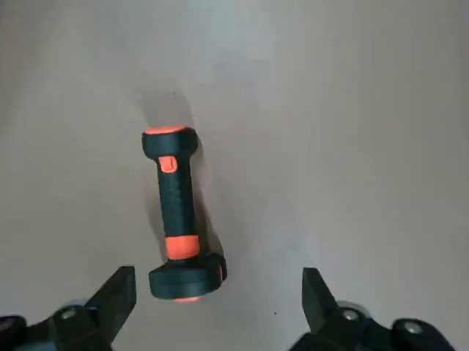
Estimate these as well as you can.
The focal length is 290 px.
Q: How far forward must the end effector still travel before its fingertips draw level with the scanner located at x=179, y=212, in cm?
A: approximately 11.3 cm
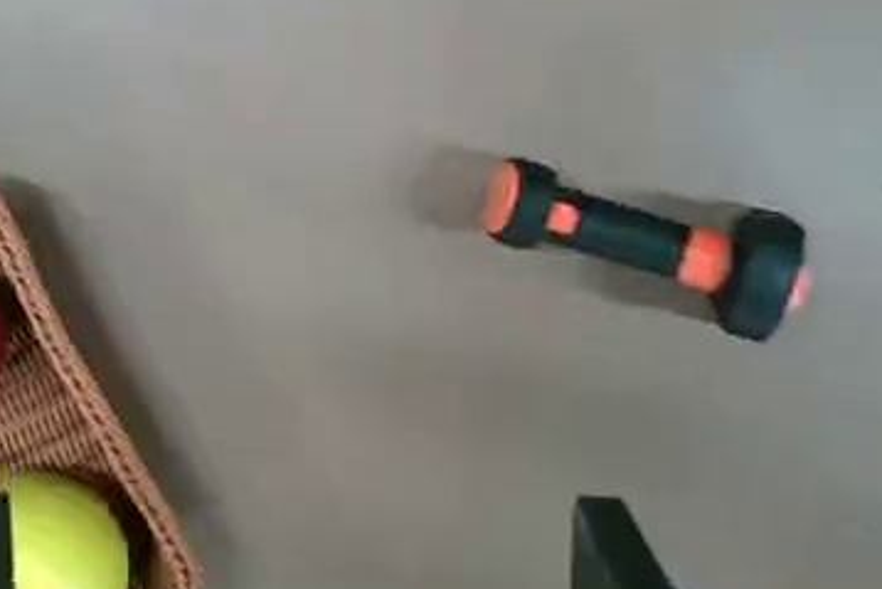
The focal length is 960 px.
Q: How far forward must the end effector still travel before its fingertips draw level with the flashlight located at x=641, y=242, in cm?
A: approximately 36.3 cm
